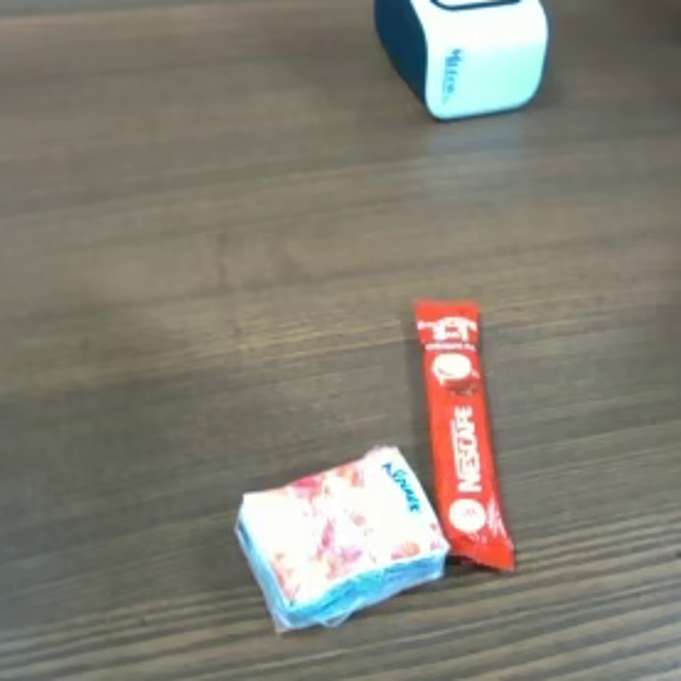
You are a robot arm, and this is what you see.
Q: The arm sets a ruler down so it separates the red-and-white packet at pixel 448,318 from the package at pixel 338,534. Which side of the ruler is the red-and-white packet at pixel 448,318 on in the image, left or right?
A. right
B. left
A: A
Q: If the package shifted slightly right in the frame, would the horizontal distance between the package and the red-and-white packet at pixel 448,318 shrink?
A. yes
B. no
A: A
